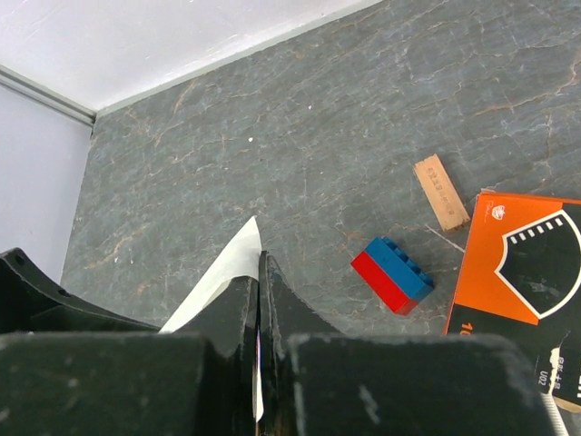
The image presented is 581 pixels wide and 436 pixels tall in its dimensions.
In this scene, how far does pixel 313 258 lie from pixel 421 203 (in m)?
0.130

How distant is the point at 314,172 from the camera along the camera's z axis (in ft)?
1.568

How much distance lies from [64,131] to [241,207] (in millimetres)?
578

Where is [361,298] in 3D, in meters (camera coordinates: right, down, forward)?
(0.072, 0.082, 0.405)

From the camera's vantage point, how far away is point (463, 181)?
38.1 cm

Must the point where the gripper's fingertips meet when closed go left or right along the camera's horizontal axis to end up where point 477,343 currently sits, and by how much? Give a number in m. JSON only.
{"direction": "right", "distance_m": 0.028}

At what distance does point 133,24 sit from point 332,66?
336 mm

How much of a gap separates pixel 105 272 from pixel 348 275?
1.510 ft

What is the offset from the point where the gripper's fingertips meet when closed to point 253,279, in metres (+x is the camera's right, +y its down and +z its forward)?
(0.001, 0.001, -0.034)

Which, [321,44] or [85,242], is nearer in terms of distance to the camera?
[321,44]

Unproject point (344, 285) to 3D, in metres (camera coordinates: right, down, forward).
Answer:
(0.056, 0.071, 0.419)

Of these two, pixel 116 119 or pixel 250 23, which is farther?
pixel 116 119

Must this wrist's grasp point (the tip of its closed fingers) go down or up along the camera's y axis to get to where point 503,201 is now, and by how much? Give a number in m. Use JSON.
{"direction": "up", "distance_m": 0.030}

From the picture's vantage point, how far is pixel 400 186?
0.414 m

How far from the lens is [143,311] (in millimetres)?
584

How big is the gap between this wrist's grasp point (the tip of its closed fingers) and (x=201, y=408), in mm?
115

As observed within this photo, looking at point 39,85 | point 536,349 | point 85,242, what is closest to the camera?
point 536,349

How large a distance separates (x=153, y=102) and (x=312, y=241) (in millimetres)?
461

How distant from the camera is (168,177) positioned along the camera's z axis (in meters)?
0.636

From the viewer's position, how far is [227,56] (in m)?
0.633

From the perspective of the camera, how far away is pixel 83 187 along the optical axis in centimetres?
78.8

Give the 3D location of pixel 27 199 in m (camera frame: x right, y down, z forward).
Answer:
(-0.549, -0.039, 0.780)

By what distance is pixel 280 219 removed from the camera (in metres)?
0.487

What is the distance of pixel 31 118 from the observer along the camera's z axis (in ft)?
2.605

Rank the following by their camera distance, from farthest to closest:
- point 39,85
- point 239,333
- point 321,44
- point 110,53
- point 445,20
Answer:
point 39,85, point 110,53, point 321,44, point 445,20, point 239,333

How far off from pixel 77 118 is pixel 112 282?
0.445 m

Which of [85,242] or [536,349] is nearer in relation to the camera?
[536,349]
